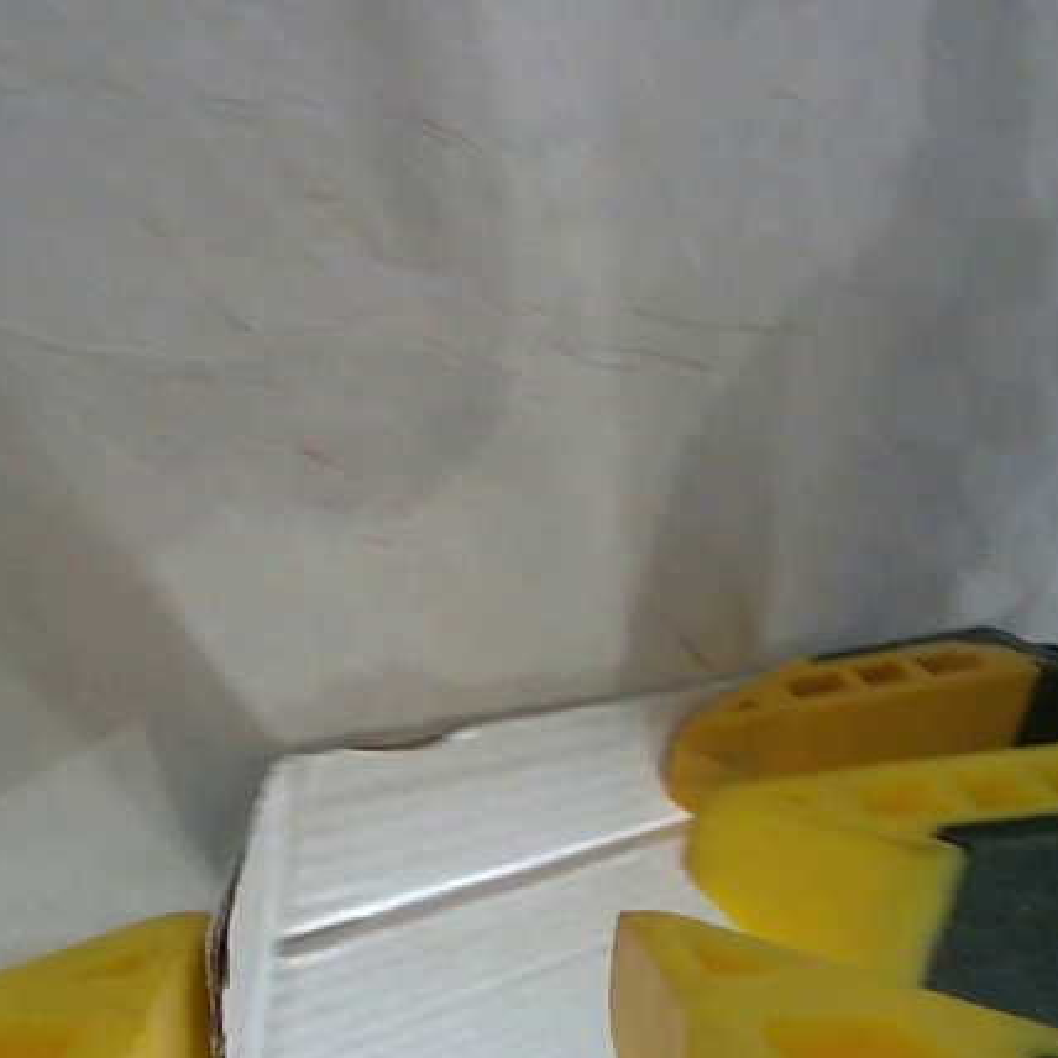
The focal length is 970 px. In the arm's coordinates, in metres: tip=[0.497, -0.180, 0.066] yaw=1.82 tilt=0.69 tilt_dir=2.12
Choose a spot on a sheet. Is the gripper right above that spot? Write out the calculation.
Sheet: at (300, 372)
Where the gripper would land: (224, 815)
Gap right in the picture ≈ 0.013 m
Gap up in the picture ≈ 0.055 m
Picture right, in the arm's axes = (cos(yaw), sin(yaw)) = (cos(1.82), sin(1.82)) = (-0.247, 0.969)
Picture up, in the arm's axes = (-sin(yaw), cos(yaw)) = (-0.969, -0.247)
Move = gap right × picture right + gap up × picture up = 0.013 × (-0.247, 0.969) + 0.055 × (-0.969, -0.247) = (-0.057, -0.001) m
Target = tip + move = (0.497, -0.180) + (-0.057, -0.001) = (0.440, -0.181) m
Length of the move = √((-0.057)² + (-0.001)²) = 0.057 m
Lined up (within 0.02 m)? 0.057 ≥ 0.02, so no
